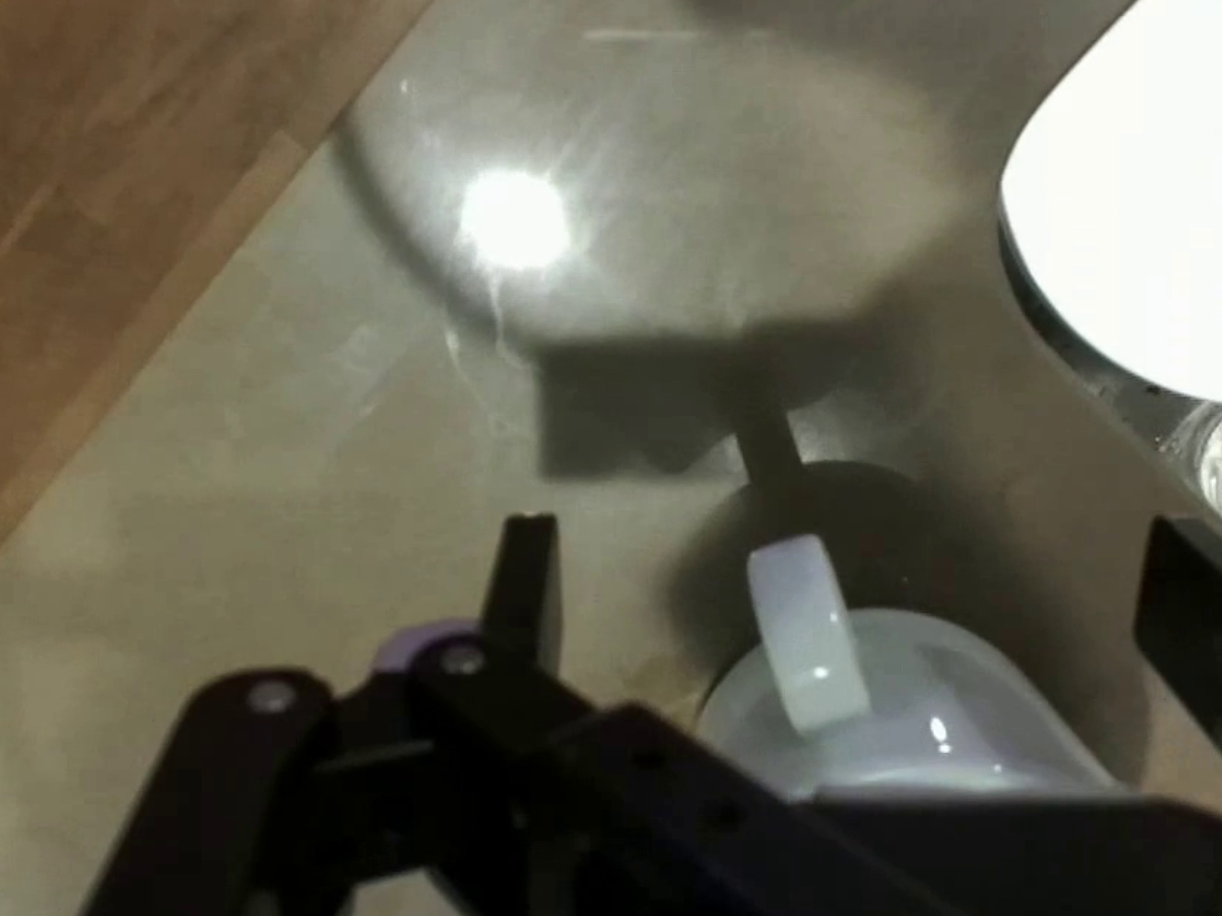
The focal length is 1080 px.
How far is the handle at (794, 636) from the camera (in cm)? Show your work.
Actual size ≈ 1.5 cm
Opposite edges: (759, 648), (848, 620)
Apparent size = sqrt((848 - 759)^2 + (648 - 620)^2) = 93 px
Depth = focal length * actual size / apparent size = 1080 * 1.5 / 93 = 17.4 cm
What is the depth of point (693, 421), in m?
0.218
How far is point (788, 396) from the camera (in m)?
0.216
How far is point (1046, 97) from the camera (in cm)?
19.8
